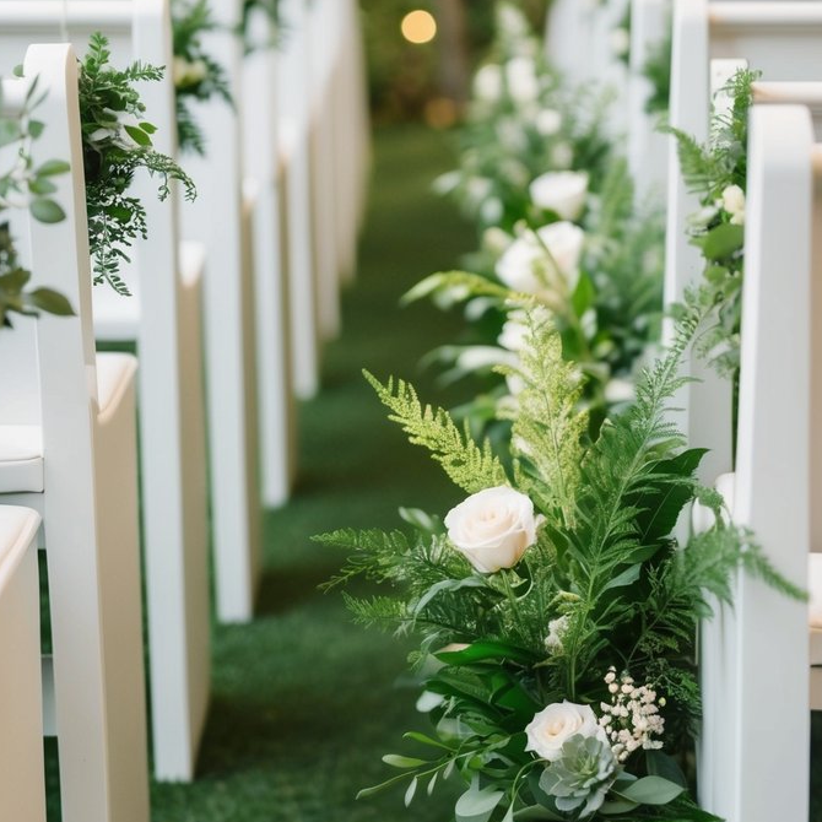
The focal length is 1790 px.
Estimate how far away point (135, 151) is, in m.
1.76
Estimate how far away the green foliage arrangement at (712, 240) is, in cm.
163.1
